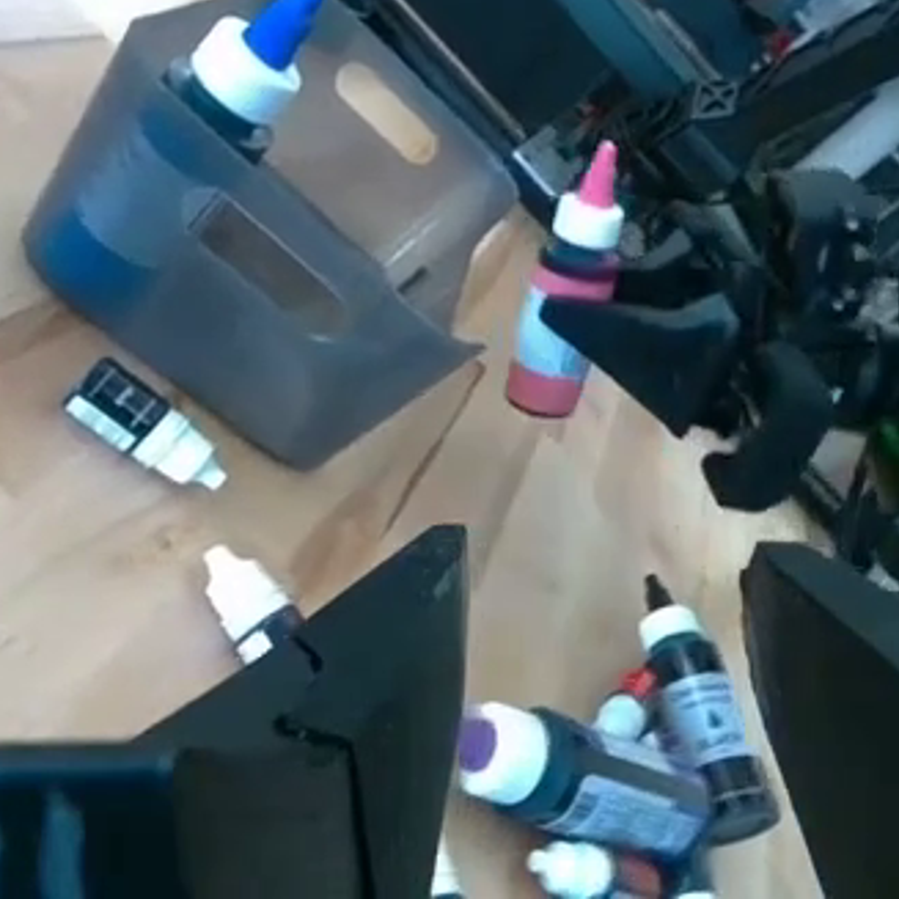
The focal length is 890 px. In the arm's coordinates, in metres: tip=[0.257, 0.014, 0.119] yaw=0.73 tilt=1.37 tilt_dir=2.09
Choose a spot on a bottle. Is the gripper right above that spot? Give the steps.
Bottle: at (699, 705)
Spot straight below the gripper: (142, 880)
Gap right in the image: about 0.150 m
Gap up in the image: about 0.098 m
Image right, in the arm's axes = (cos(yaw), sin(yaw)) = (cos(0.73), sin(0.73)) = (0.745, 0.667)
Image up, in the arm's axes = (-sin(yaw), cos(yaw)) = (-0.667, 0.745)
Move = gap right * image right + gap up * image up = 0.150 * (0.745, 0.667) + 0.098 * (-0.667, 0.745) = (0.046, 0.173) m
New position = tip + move = (0.257, 0.014) + (0.046, 0.173) = (0.303, 0.187) m
Distance to move = sqrt(0.046^2 + 0.173^2) = 0.179 m
Lined up (within 0.02 m)? 0.179 >= 0.02, so no
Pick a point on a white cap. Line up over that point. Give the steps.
White cap: at (504, 738)
Spot straight below the gripper: (142, 880)
Gap right in the image: about 0.069 m
Gap up in the image: about 0.052 m
Image right, in the arm's axes = (cos(yaw), sin(yaw)) = (cos(0.73), sin(0.73)) = (0.745, 0.667)
Image up, in the arm's axes = (-sin(yaw), cos(yaw)) = (-0.667, 0.745)
Move = gap right * image right + gap up * image up = 0.069 * (0.745, 0.667) + 0.052 * (-0.667, 0.745) = (0.017, 0.085) m
New position = tip + move = (0.257, 0.014) + (0.017, 0.085) = (0.274, 0.099) m
Distance to move = sqrt(0.017^2 + 0.085^2) = 0.087 m
Lined up to begin with (within 0.02 m)? 0.087 >= 0.02, so no
